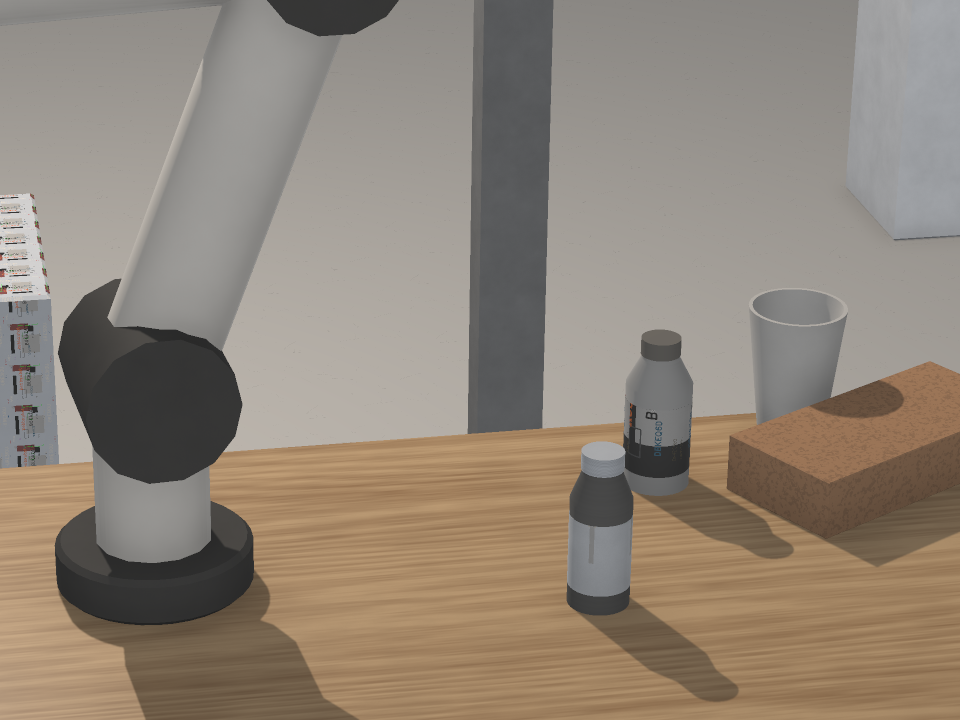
Q1. The bottle seen at (658, 417) is how far from the camera?
A. 0.4 meters
B. 0.2 meters
C. 2.1 meters
D. 1.0 meters
A1. C. 2.1 meters

Q2. 0.03 meters of clearance, enough for the bottle seen at (658, 417)?
A. No
B. Yes
A2. A. No

Q3. Distance of the box seen at (854, 452) from the lens?
A. 3.9 meters
B. 2.1 meters
C. 1.1 meters
D. 7.3 meters
A3. B. 2.1 meters

Q4. Depth reading at the cup seen at (794, 348)?
A. 3.1 meters
B. 4.5 meters
C. 2.2 meters
A4. C. 2.2 meters

Q5. Would a ruler show the cup seen at (794, 348) as wider than 0.1 meters?
A. Yes
B. No
A5. B. No

